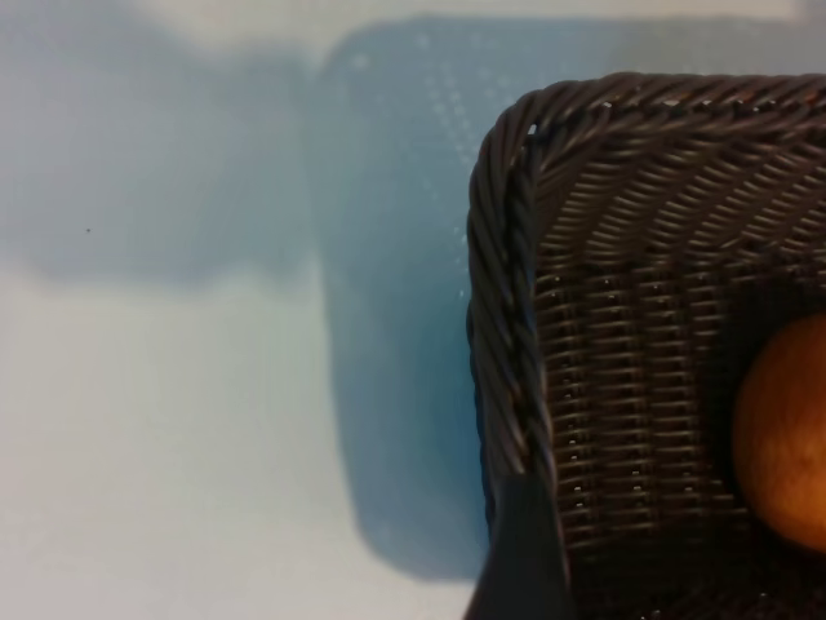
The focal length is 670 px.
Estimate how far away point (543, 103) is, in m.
0.19
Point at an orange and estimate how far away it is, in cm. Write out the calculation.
Position in the image: (781, 401)
Opposite edges: (779, 332), (779, 534)
Size in the image = 534 − 332 = 202 px
Actual size ≈ 8.4 cm
Depth = focal length × actual size ÷ size in the image = 670 × 8.4 ÷ 202 = 27.9 cm
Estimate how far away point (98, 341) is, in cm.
24.6
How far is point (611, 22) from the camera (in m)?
0.32
